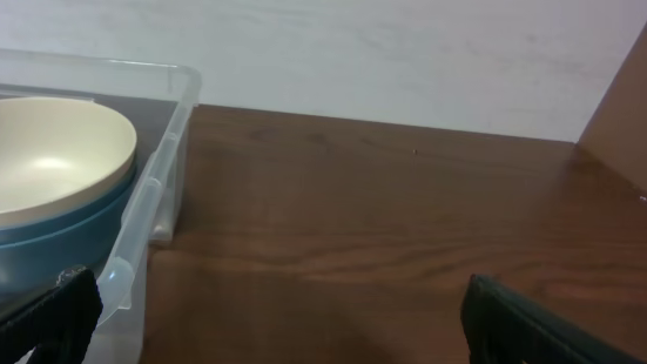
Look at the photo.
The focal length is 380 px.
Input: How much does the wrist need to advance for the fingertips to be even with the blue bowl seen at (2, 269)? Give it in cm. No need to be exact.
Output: 10 centimeters.
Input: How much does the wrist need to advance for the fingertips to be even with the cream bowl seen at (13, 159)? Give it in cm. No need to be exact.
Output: 21 centimeters.
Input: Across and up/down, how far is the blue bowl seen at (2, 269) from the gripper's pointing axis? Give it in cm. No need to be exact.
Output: 16 centimeters to the left, 8 centimeters down.
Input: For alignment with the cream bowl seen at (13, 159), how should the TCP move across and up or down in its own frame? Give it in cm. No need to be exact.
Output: 22 centimeters to the left, 6 centimeters down.
